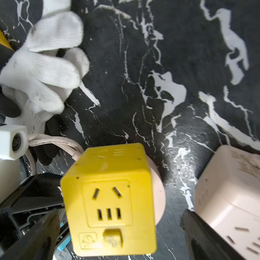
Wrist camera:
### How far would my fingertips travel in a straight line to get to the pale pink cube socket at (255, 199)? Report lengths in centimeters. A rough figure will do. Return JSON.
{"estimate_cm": 8}

